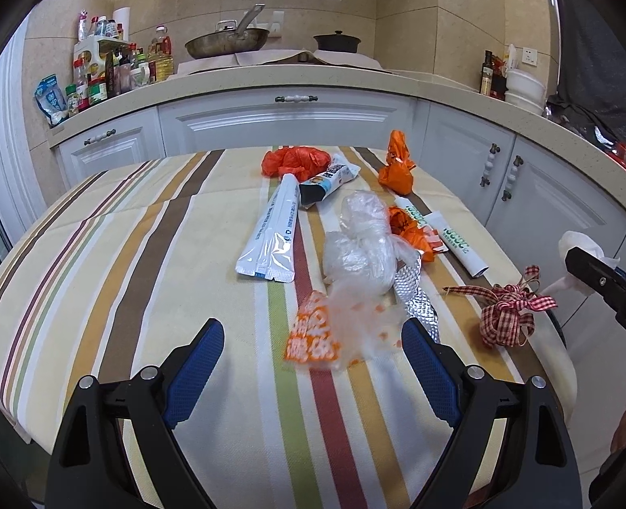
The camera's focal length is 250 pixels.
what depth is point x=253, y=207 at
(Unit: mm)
About 261 mm.
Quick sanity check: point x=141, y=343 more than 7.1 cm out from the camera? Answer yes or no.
yes
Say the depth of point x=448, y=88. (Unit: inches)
It's roughly 19.9 in from the lens.
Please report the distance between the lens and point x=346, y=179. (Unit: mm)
Depth: 308 mm.
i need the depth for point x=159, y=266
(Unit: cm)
The depth is 18.8 cm.
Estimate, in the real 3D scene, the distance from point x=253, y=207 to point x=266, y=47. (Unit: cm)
~109.1 cm
